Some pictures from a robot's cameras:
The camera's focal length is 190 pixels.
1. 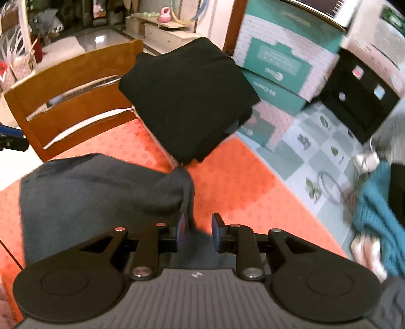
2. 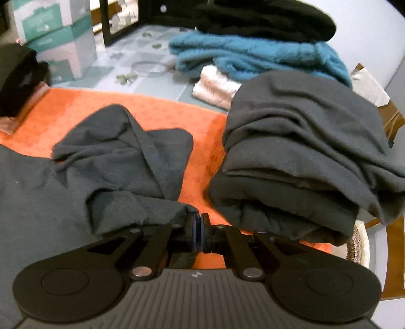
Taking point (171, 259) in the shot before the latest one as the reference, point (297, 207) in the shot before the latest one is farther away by 9 cm.
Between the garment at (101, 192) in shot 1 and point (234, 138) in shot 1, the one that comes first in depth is the garment at (101, 192) in shot 1.
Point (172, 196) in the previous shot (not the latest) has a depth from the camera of 26 cm.
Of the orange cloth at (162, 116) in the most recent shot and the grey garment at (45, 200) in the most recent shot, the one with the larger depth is the orange cloth.
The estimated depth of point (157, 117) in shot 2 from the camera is 30 cm.
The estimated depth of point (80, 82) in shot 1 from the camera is 41 cm.
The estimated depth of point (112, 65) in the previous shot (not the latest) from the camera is 43 cm.
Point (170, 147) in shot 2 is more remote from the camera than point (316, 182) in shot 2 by 10 cm.
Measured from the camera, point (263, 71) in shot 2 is 25 cm away.
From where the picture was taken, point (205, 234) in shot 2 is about 10 cm away.
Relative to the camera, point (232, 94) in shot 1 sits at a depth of 25 cm.
